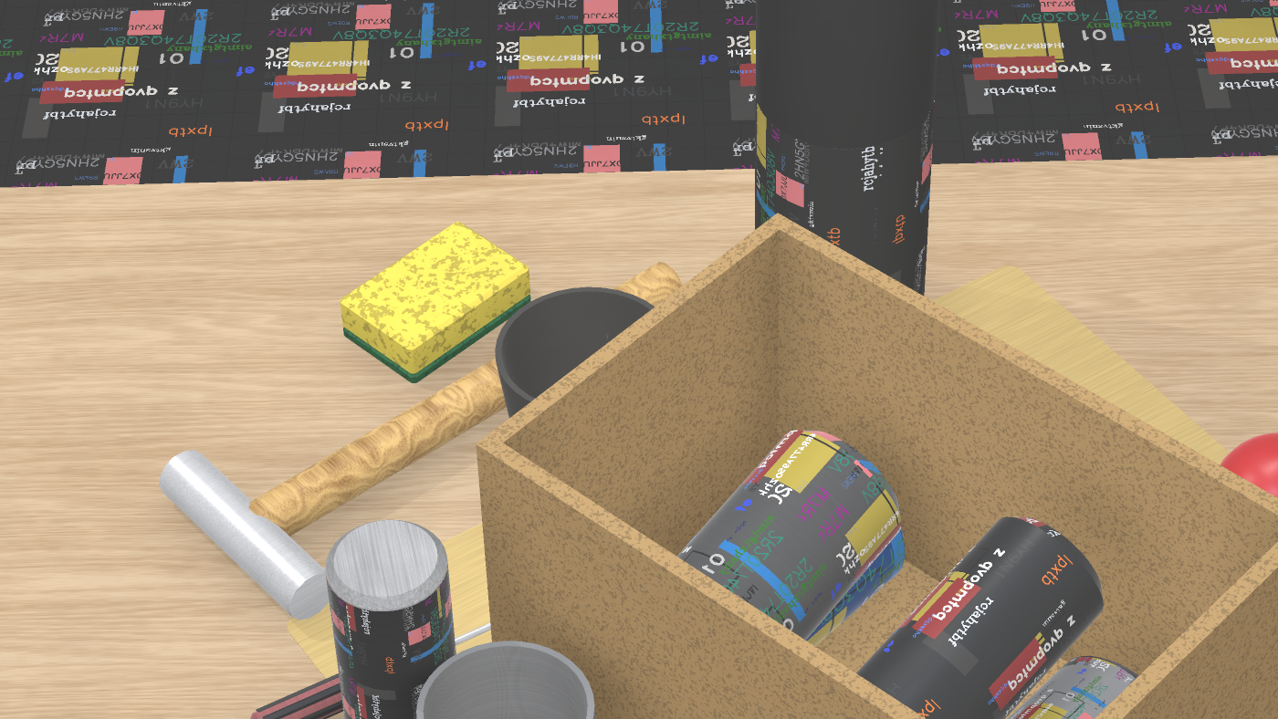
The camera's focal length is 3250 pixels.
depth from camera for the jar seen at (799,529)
1.41 metres
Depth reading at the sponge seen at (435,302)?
1.68 metres
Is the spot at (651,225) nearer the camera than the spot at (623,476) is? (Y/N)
N
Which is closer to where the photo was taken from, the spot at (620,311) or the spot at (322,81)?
The spot at (620,311)
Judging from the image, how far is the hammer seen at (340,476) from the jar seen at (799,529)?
0.29 metres
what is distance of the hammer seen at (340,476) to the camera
1.60 metres
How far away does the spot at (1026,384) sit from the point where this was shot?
1.43 metres
